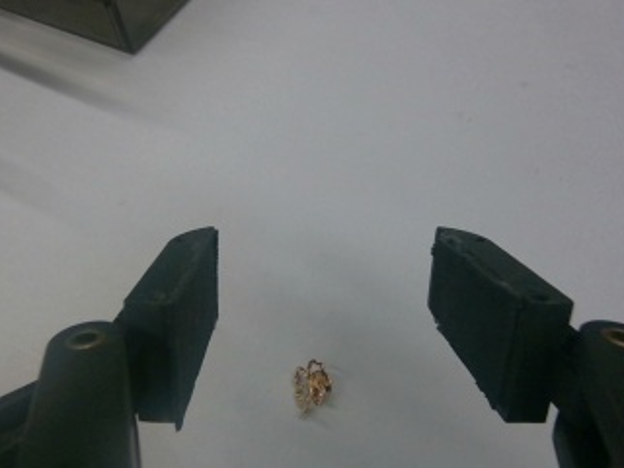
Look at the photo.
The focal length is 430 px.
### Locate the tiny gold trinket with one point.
(314,385)

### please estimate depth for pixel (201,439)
158 millimeters

